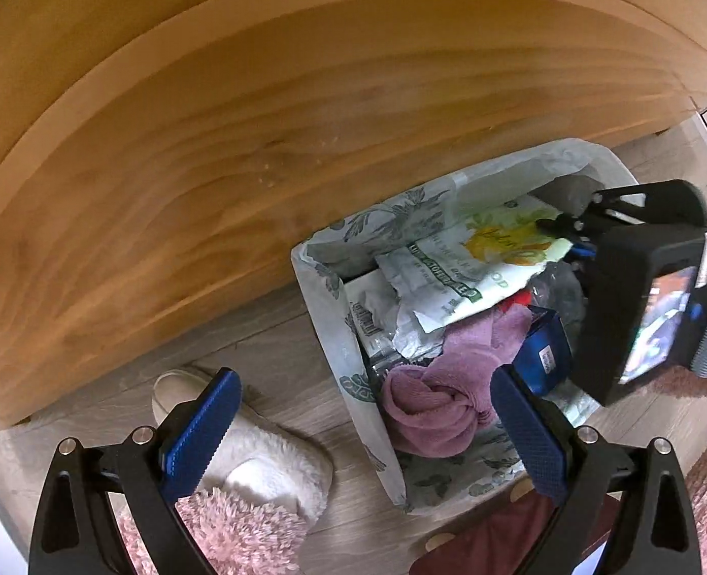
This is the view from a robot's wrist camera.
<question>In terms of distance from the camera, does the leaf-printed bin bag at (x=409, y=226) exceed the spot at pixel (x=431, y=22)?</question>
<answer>yes</answer>
